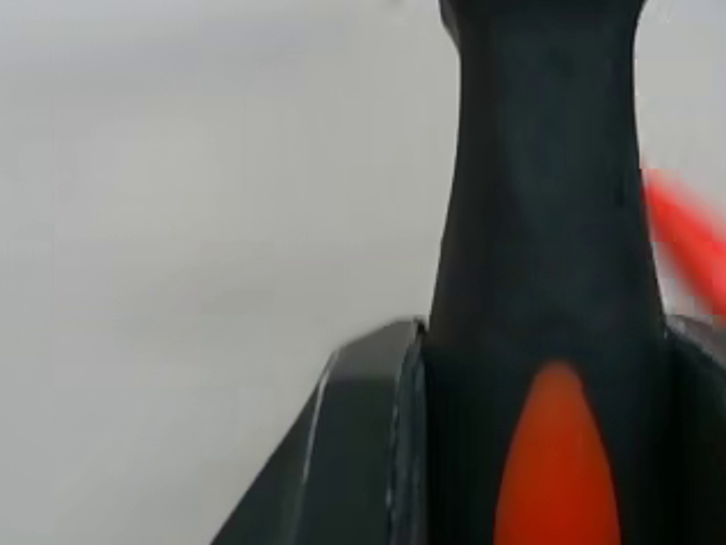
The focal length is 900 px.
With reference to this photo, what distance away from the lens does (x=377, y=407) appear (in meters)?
0.07

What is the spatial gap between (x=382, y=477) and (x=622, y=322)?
2.6 cm

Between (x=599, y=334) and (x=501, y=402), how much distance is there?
10 mm

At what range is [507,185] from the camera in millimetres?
78

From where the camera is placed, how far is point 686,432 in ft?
0.24

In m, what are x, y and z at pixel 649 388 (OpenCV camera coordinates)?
(0.024, 0.010, 0.074)

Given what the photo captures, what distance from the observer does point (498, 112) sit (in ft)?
0.26

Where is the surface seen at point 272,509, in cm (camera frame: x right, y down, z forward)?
(-0.6, 1.7, 6.6)

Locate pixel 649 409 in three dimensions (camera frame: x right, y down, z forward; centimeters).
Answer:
(2.4, 1.1, 7.3)

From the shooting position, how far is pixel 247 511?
0.07m

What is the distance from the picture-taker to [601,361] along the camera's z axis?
2.87 inches

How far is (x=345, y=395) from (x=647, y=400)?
2.5 centimetres

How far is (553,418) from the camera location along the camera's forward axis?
7.2cm

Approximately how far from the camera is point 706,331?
8.1 centimetres

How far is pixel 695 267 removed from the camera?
6.47 inches

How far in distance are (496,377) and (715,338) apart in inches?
0.85
